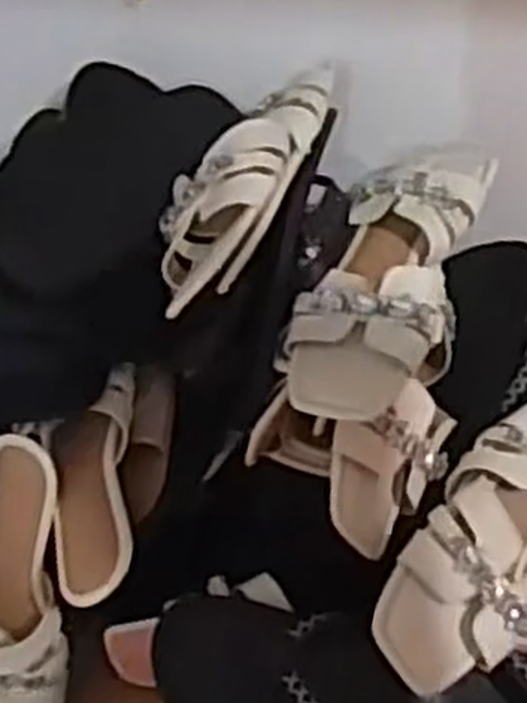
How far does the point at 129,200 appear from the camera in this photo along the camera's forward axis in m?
0.817

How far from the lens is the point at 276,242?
0.773 m

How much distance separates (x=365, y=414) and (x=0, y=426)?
0.835 feet

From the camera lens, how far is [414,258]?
2.549 feet

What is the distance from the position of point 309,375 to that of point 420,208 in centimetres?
15.7

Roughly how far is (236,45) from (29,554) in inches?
16.76

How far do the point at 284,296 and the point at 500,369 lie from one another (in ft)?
0.595

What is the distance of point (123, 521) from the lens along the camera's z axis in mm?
726

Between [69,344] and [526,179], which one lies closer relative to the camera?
[69,344]

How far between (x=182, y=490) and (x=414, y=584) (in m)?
0.193

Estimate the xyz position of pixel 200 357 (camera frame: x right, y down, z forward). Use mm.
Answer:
(-45, 5, 800)

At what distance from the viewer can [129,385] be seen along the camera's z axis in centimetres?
78.4

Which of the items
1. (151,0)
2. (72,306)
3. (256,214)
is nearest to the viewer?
(256,214)

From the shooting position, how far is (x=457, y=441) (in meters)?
0.791

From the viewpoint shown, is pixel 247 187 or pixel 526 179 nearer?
pixel 247 187

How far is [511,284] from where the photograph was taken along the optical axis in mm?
887

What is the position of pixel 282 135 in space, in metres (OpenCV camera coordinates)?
(0.013, -0.144, 0.748)

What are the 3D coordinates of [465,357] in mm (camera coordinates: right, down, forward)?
(156, 5, 849)

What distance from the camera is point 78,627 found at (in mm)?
777

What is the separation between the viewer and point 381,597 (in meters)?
0.708

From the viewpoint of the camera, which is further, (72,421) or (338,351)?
(72,421)

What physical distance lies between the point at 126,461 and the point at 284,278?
0.169 meters

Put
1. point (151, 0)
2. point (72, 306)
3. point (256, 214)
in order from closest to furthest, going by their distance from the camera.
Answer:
point (256, 214) → point (72, 306) → point (151, 0)
